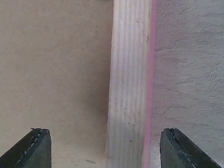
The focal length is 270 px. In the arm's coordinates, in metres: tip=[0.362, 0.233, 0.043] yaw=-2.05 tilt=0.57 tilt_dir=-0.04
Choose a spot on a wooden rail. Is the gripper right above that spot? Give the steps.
Wooden rail: at (133, 25)
Spot straight below the gripper: (113, 136)
Error right in the picture ≈ 0.007 m
Error up in the picture ≈ 0.044 m
Picture right, in the arm's axes = (cos(yaw), sin(yaw)) = (cos(-2.05), sin(-2.05)) = (-0.461, -0.887)
Picture up, in the arm's axes = (-sin(yaw), cos(yaw)) = (0.887, -0.461)
Move = error right * picture right + error up * picture up = 0.007 * (-0.461, -0.887) + 0.044 * (0.887, -0.461) = (0.036, -0.026) m
New position = tip + move = (0.362, 0.233) + (0.036, -0.026) = (0.398, 0.207) m
Length of the move = sqrt(0.036^2 + (-0.026)^2) = 0.044 m
Lined up (within 0.02 m)? 0.044 >= 0.02, so no
